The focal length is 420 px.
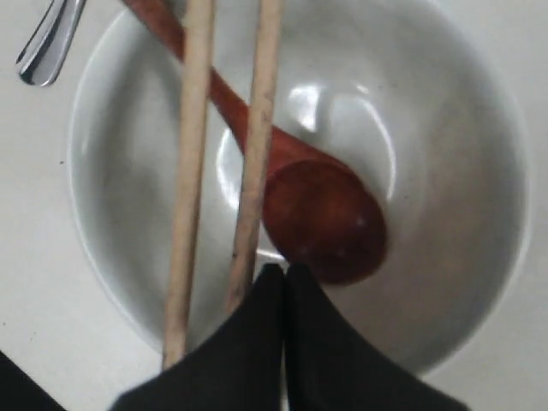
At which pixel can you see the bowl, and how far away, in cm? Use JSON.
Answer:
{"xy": [454, 171], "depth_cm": 12.6}

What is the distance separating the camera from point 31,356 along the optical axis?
217 millimetres

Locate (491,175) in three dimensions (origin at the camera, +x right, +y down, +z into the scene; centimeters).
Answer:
(5.5, -0.3, 10.8)

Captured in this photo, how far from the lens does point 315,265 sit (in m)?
0.144

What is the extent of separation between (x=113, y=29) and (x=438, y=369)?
12.8 cm

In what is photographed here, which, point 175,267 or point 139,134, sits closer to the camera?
point 175,267

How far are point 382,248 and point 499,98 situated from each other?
65mm

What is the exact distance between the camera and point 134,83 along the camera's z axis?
0.134 meters

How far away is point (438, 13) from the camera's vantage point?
10.0 cm

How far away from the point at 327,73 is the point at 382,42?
0.032 metres

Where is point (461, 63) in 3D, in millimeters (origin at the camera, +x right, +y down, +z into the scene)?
(46, -30, 103)

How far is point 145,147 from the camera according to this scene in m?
0.150

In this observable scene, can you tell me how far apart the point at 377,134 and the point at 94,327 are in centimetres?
15.9

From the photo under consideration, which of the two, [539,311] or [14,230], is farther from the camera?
[14,230]

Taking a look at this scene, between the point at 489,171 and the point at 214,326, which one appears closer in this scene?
the point at 489,171

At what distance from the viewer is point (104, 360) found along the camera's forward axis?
0.205 m

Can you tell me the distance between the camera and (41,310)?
0.211 m

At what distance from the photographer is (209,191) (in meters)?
0.170
